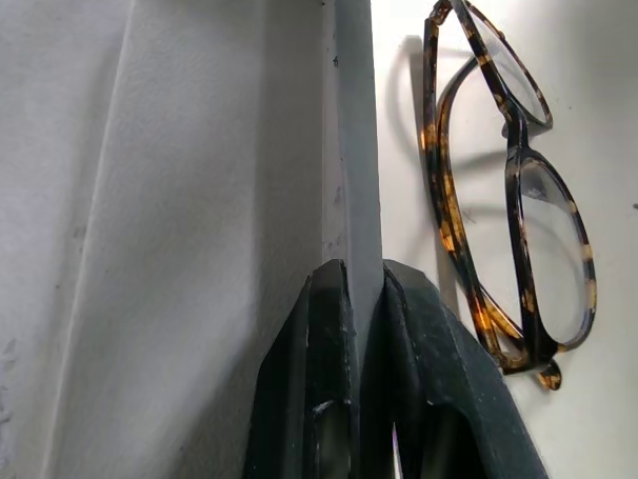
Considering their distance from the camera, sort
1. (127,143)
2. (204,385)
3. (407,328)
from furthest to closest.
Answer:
(127,143)
(204,385)
(407,328)

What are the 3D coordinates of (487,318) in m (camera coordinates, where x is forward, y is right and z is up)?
(0.113, 0.046, -0.022)

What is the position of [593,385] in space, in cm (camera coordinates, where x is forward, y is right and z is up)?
(11.1, 7.5, -4.0)

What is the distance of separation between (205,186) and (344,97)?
46 mm

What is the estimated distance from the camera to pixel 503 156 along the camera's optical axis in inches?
5.48

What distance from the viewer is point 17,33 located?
12.2cm

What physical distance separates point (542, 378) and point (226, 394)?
0.083m

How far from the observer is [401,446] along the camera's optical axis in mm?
66

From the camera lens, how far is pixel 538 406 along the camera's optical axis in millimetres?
107

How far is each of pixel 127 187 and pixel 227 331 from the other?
4.6 centimetres

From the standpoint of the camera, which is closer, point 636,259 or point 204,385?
point 204,385

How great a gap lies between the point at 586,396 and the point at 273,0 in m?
0.158

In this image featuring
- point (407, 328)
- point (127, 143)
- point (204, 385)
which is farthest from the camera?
point (127, 143)

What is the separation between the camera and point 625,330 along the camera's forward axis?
119 millimetres

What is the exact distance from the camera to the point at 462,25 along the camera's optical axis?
15.0 centimetres

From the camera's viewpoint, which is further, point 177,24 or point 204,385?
point 177,24

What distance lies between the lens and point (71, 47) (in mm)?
124

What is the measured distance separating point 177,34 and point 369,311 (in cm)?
10.8

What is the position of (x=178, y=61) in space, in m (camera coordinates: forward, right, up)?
(0.128, -0.044, 0.055)

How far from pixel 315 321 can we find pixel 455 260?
0.060 metres

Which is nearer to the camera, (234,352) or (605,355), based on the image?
(234,352)

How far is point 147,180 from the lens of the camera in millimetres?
110

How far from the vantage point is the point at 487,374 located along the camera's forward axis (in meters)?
0.065
